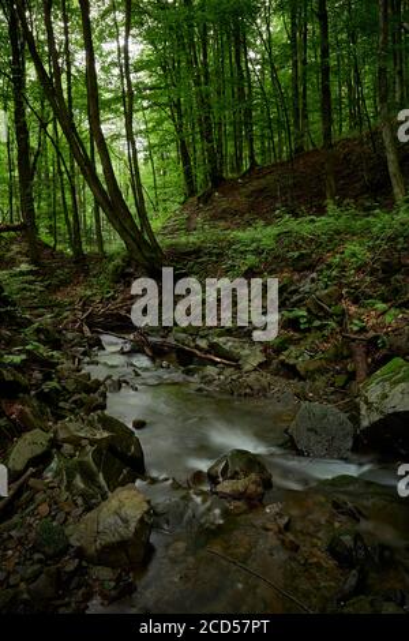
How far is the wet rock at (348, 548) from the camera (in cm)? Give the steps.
Edges: (327, 549), (368, 549)
True size ≈ 31.8 cm
Apparent size = 368 - 327 = 41 px
Focal length ≈ 440 px
Depth = focal length * true size / apparent size = 440 * 31.8 / 41 = 341.3 cm
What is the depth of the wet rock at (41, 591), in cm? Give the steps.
Edges: (43, 570), (43, 609)
True size ≈ 26.3 cm
Apparent size = 609 - 570 = 39 px
Depth = focal length * true size / apparent size = 440 * 26.3 / 39 = 296.7 cm
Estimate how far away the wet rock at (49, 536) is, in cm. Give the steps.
Edges: (50, 519), (50, 559)
True size ≈ 29.5 cm
Apparent size = 559 - 519 = 40 px
Depth = focal length * true size / apparent size = 440 * 29.5 / 40 = 324.5 cm
